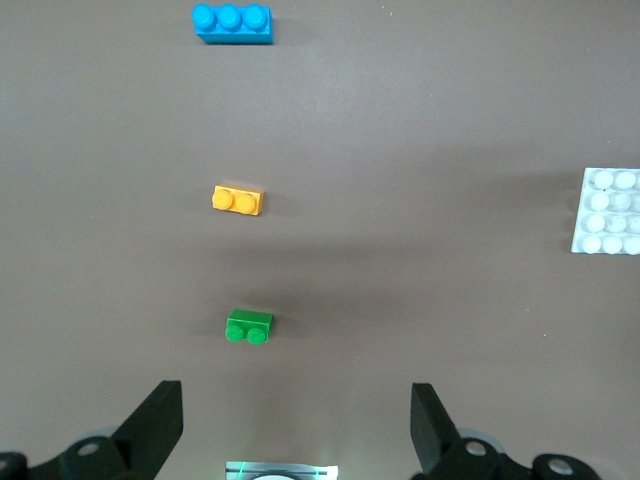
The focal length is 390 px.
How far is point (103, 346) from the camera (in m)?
0.627
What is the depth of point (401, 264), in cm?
59.5
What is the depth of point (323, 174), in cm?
56.4
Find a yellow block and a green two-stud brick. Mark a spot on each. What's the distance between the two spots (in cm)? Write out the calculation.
Yellow block: pixel (238, 200), depth ≈ 53.2 cm
Green two-stud brick: pixel (250, 326), depth ≈ 57.5 cm
Difference in the image plane ≈ 18.2 cm
Depth difference = 57.5 − 53.2 = 4.3 cm
Total distance = √(difference in the image plane² + depth difference²) = √(18.2² + 4.3²) = 18.7 cm
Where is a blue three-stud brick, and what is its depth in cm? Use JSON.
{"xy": [231, 22], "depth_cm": 47.1}
